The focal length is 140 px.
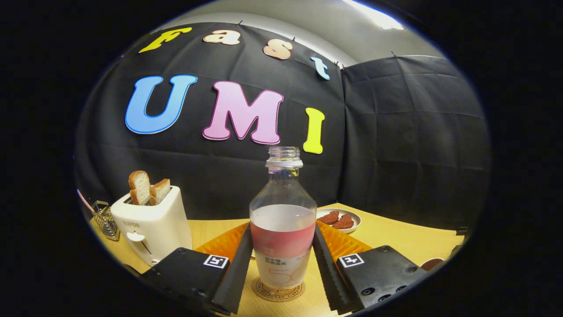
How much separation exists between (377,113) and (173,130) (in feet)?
4.11

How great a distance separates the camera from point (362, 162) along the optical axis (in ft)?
3.20

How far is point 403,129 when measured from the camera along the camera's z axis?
2.409 feet

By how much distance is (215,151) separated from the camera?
482mm

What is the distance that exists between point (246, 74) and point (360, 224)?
83.8cm

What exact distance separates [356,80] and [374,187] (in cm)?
109.6

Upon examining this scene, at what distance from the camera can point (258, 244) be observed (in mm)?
108

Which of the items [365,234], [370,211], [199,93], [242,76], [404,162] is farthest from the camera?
[370,211]

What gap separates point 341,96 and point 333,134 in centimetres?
45.5

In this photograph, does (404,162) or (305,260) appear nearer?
(305,260)

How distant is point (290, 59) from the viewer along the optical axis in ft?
2.27

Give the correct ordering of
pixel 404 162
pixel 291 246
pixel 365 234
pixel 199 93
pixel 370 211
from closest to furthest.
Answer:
pixel 291 246 → pixel 365 234 → pixel 199 93 → pixel 404 162 → pixel 370 211

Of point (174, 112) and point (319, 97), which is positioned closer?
point (174, 112)

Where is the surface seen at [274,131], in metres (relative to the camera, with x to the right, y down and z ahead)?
(-0.050, -0.168, 0.638)

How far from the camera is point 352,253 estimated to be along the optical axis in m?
0.07

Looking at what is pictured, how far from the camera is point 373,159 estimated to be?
36.01 inches

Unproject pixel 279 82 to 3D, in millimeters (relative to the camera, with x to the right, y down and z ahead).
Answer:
(-35, -494, 642)

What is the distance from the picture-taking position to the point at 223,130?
0.49 meters

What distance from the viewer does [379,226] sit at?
413mm

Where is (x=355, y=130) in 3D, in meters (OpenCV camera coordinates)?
(0.553, -0.308, 1.029)

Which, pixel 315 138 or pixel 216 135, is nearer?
pixel 216 135

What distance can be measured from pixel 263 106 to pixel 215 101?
219 millimetres

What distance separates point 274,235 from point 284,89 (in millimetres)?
764
